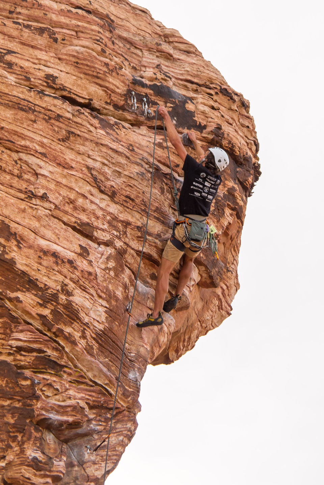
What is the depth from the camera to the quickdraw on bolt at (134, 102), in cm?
2084.4
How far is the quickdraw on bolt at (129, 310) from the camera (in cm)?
1750.0
